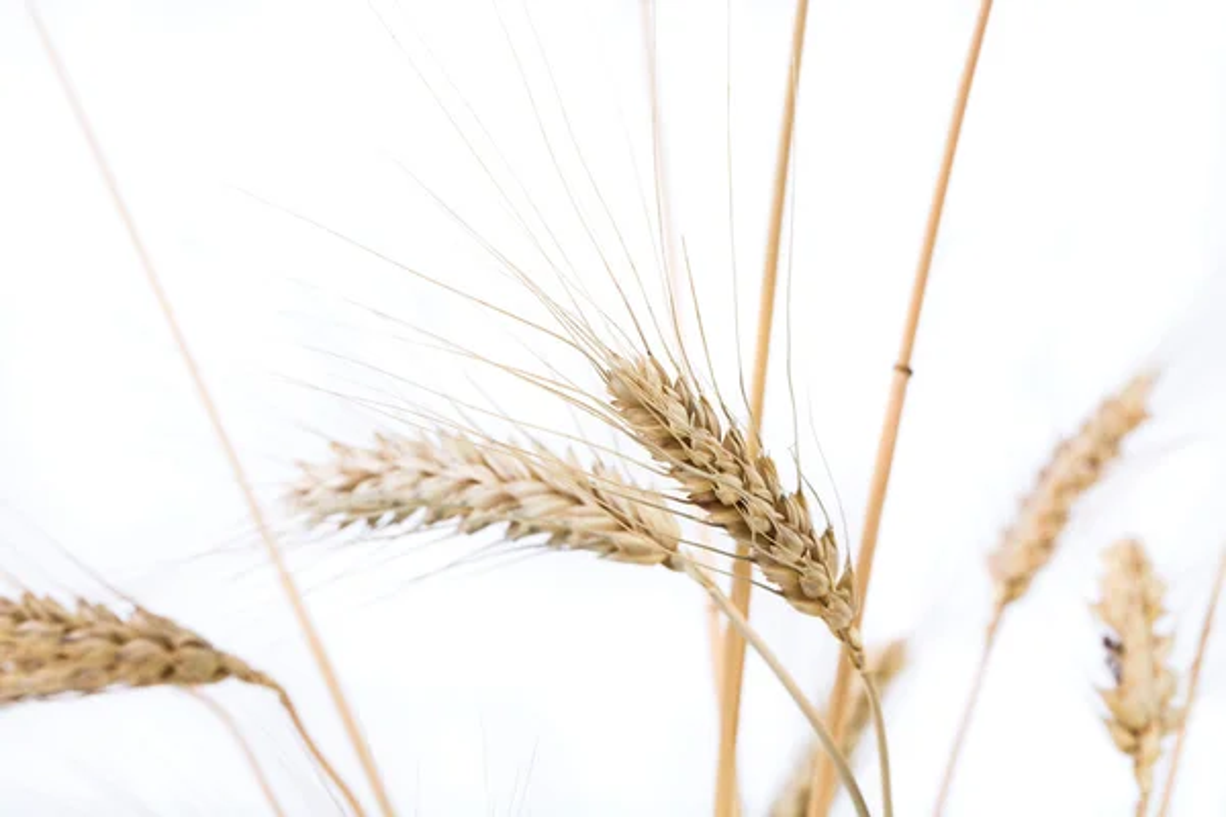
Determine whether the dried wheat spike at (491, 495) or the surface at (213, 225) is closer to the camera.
The dried wheat spike at (491, 495).

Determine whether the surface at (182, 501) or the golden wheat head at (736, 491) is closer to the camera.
The golden wheat head at (736, 491).

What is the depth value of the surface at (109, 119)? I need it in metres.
0.506 m.

